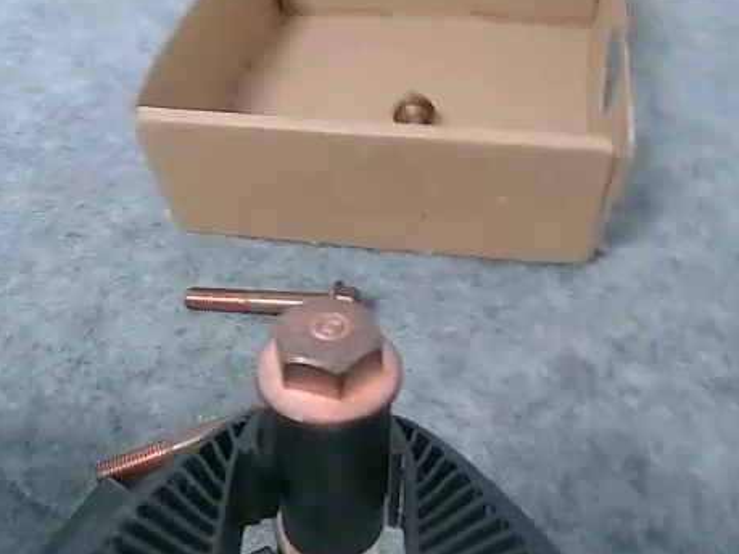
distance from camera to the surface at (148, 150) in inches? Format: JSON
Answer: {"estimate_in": 11.9}
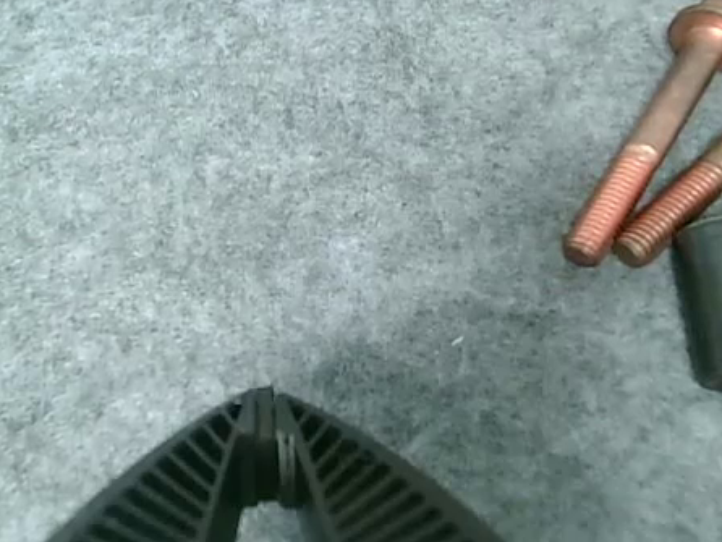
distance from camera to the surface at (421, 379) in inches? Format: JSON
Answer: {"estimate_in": 6.5}
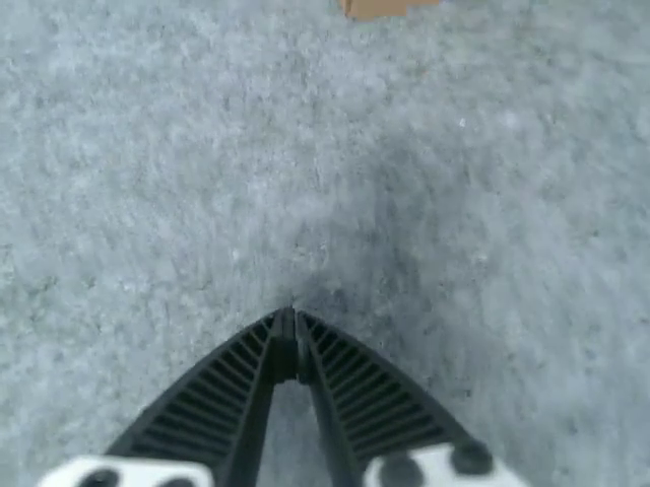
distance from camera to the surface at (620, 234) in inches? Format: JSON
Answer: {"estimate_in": 7.1}
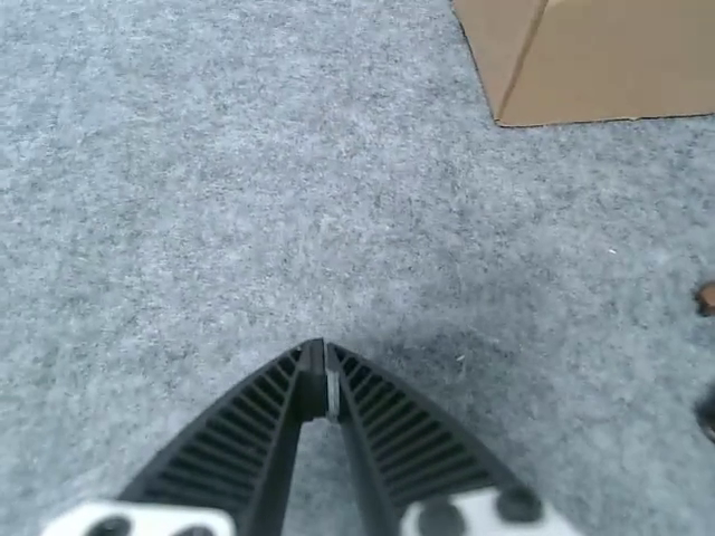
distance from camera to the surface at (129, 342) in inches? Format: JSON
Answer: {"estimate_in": 7.0}
